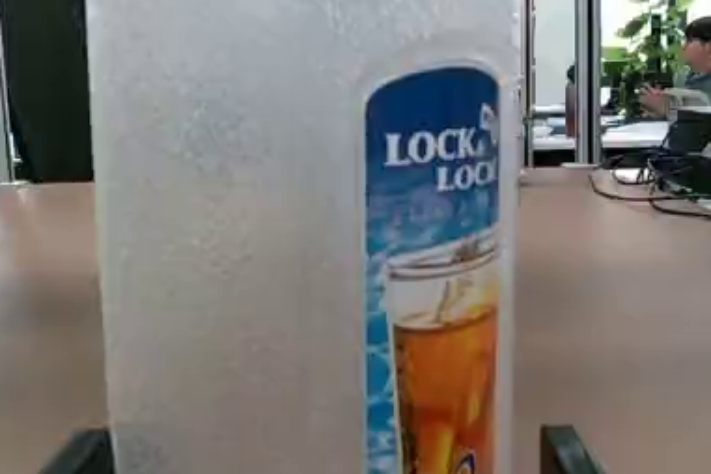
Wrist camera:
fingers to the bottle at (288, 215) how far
6.2 cm.
